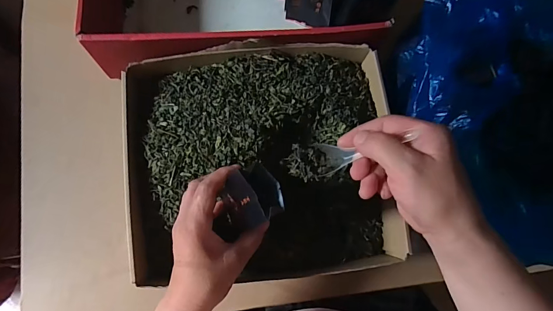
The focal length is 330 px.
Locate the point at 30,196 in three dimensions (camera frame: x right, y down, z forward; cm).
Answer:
(-34.7, 5.9, 45.2)

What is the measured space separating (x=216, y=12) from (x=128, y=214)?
344 millimetres

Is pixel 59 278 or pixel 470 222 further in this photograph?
pixel 59 278

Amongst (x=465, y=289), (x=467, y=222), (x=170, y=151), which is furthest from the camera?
(x=170, y=151)

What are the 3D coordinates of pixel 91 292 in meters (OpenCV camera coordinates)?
(-0.252, 0.187, 0.434)

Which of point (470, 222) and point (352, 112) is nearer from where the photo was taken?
point (470, 222)

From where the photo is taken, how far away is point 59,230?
17.66 inches

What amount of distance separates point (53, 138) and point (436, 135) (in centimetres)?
49.7

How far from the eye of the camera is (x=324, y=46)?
1.465 feet

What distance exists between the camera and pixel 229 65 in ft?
1.441

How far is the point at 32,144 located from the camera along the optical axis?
1.530ft

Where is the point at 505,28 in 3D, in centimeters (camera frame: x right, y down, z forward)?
(26.9, -14.9, 41.2)

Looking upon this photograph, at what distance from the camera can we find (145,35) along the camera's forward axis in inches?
16.09

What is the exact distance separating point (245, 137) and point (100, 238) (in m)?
0.258

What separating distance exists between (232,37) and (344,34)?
0.143 m

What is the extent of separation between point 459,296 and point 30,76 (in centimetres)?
61.3

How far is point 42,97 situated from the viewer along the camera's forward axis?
48.0 cm

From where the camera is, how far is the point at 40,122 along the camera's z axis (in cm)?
47.4

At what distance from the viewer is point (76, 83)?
493 mm

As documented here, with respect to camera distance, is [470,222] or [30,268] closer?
[470,222]

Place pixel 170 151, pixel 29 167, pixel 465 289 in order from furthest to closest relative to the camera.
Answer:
pixel 29 167, pixel 170 151, pixel 465 289

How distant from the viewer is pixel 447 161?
0.851 ft

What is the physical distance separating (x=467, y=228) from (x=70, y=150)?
19.83 inches
